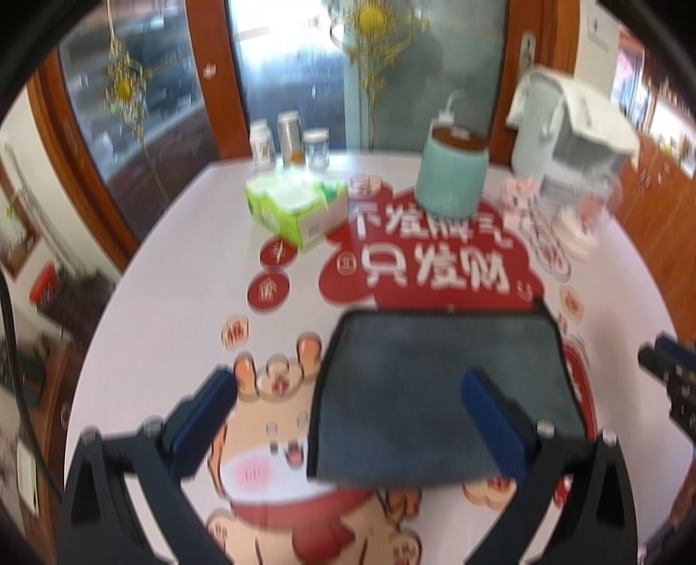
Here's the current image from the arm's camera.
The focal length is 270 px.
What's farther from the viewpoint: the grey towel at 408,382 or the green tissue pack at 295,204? green tissue pack
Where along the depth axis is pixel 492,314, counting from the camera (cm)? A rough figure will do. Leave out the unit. 29
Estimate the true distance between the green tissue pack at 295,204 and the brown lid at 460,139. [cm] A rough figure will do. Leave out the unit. 25
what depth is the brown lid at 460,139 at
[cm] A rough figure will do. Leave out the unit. 31
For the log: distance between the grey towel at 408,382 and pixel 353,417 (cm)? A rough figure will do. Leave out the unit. 6
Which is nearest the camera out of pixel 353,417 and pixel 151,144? pixel 353,417
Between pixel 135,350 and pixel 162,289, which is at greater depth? pixel 162,289
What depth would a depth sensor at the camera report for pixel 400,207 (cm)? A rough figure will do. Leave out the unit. 43
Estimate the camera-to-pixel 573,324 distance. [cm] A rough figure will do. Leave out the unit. 28
